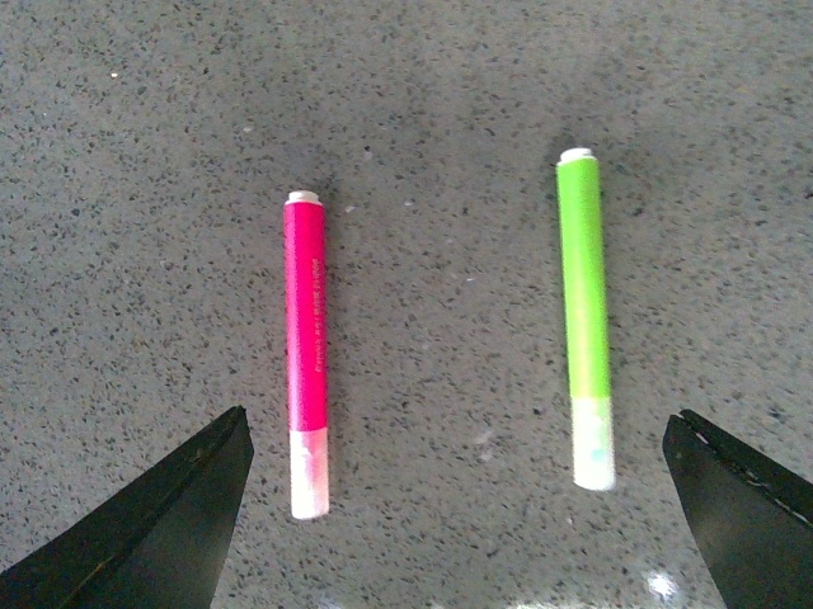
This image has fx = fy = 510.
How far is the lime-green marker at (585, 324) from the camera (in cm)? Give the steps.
Actual span ≈ 13.0 cm
Opposite edges: (576, 148), (595, 489)
Span in the image = √((595 − 576)² + (489 − 148)²) = 342 px
Distance = focal length × actual span / span in the image = 510 × 13.0 / 342 = 19.4 cm
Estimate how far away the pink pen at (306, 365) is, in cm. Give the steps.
Actual span ≈ 13.3 cm
Opposite edges: (304, 190), (309, 518)
Span in the image = √((309 − 304)² + (518 − 190)²) = 328 px
Distance = focal length × actual span / span in the image = 510 × 13.3 / 328 = 20.7 cm
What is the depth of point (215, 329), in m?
0.22
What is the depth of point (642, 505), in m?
0.20
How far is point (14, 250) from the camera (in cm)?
23.0
